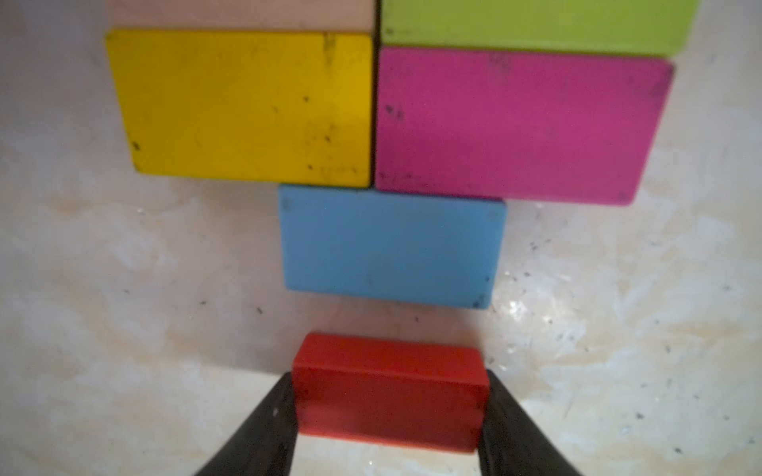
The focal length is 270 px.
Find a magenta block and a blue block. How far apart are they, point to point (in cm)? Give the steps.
Magenta block: pixel (504, 124), depth ≈ 5.9 cm
Blue block: pixel (369, 243), depth ≈ 7.0 cm
Gap in the image plane ≈ 3.9 cm
Depth gap = 7.0 - 5.9 = 1.1 cm
Total distance = sqrt(gap in the image plane^2 + depth gap^2) = sqrt(3.9^2 + 1.1^2) = 4.1 cm
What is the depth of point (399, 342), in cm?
9.2
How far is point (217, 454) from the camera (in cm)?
6.1
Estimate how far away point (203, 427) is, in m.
0.115
